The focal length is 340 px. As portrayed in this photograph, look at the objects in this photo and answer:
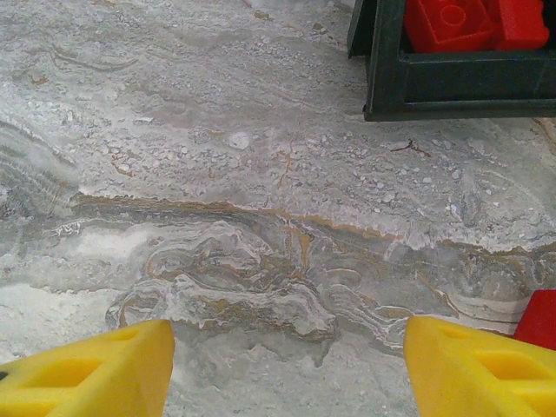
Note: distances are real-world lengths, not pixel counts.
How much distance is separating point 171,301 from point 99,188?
0.229 feet

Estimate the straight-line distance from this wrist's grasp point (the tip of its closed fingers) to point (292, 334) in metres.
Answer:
0.067

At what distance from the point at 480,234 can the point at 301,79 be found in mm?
124

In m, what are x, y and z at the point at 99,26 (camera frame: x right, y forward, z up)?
(-0.109, 0.201, 0.109)

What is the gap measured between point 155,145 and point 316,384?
0.142 meters

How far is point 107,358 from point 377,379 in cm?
12.2

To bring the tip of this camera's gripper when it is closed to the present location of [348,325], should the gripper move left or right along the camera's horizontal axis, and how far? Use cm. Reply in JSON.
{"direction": "right", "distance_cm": 2.9}

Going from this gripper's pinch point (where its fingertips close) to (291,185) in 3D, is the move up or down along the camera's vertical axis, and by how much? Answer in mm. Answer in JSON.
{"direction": "up", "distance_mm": 47}

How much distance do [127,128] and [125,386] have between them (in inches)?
5.89

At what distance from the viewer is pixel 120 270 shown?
0.164 metres

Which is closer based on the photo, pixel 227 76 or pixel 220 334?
pixel 220 334

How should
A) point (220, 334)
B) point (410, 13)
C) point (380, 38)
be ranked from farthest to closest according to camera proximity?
point (410, 13) → point (220, 334) → point (380, 38)

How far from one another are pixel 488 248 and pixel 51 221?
0.218 metres

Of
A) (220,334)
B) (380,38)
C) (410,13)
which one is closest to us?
(380,38)

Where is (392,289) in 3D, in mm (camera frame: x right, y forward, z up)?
(52, 161, -38)

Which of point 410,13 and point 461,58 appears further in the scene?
point 410,13

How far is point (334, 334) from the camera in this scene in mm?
156

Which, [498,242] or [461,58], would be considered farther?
[498,242]

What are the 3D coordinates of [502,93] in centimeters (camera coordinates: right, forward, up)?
(9.8, 15.0, 5.1)

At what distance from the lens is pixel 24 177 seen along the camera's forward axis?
176 mm

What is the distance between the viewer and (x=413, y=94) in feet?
0.485

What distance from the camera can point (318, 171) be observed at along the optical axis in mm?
176

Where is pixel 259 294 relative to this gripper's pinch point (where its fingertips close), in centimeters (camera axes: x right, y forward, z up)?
(-1.2, 6.8, -0.5)

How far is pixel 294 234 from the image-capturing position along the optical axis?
6.61 inches

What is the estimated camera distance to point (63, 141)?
181 mm

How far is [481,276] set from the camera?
0.532ft

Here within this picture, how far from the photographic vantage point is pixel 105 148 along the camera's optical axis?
0.592 feet
